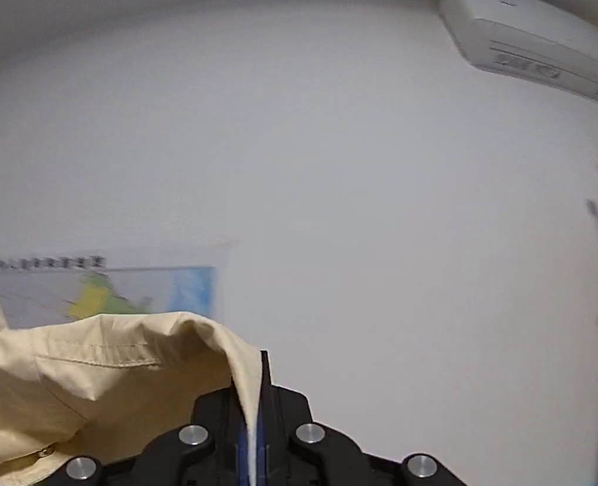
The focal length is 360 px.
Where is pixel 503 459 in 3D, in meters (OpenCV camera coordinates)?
(0.465, 0.442, 0.590)

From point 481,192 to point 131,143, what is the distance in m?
0.887

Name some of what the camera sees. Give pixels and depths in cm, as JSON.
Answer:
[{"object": "wall", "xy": [303, 156], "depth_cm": 82.9}]

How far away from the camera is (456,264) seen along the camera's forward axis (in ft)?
2.439

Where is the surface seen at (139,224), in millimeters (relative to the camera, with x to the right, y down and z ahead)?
(-360, -47, 770)

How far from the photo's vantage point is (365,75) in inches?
36.34

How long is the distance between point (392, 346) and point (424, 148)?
0.476 m

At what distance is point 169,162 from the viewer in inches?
32.58

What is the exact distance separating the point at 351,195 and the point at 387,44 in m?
0.561

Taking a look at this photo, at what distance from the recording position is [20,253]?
0.747 metres

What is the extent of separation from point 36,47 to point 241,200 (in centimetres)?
124.3

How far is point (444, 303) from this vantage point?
2.348ft

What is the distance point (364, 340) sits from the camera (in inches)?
27.22

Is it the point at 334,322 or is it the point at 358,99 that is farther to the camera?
the point at 358,99

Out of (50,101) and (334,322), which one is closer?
(334,322)

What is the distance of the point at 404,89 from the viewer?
90.7cm

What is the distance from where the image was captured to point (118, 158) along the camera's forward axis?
836mm
